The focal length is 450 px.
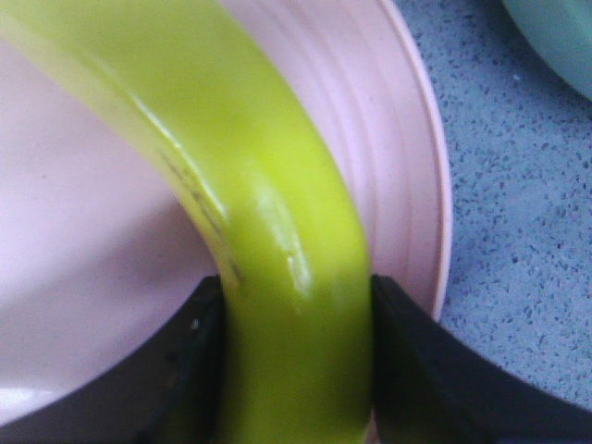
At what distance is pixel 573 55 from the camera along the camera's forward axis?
0.128 m

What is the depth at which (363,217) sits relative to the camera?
0.139m

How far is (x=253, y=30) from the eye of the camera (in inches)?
5.27

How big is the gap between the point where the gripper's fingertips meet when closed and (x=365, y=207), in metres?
0.045

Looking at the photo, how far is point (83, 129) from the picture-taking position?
123mm

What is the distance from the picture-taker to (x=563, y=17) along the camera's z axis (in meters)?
0.119

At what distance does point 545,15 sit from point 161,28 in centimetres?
10.2

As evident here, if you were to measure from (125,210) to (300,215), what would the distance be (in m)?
0.057

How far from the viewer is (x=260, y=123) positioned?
0.305 feet

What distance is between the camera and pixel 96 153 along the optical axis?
0.124 metres

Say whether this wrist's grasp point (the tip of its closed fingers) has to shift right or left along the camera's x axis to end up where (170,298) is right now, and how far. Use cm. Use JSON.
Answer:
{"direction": "left", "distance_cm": 3.4}

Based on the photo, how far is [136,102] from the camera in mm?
88

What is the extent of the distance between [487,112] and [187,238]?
11.5 centimetres

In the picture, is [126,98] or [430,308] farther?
[430,308]

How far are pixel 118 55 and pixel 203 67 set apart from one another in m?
0.016

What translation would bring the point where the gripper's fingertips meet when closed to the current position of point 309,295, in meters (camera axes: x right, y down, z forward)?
(0.003, -0.014, -0.022)

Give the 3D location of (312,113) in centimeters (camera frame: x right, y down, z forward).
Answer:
(0.5, -2.7, 13.8)

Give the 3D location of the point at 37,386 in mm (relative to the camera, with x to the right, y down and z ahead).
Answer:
(-66, 46, 116)

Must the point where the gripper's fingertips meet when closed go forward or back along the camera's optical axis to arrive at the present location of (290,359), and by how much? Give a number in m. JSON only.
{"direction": "back", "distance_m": 0.023}

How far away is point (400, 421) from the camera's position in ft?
0.258

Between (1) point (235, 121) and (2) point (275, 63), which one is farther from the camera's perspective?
(2) point (275, 63)

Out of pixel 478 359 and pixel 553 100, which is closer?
pixel 478 359

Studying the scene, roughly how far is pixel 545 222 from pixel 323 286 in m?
0.116

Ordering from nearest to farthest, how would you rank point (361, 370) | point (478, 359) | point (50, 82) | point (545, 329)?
point (478, 359) < point (361, 370) < point (50, 82) < point (545, 329)

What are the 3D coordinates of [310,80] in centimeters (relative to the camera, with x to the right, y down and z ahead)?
(0.4, -3.7, 13.8)

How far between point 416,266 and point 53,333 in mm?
99

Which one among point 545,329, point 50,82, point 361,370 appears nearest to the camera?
point 361,370
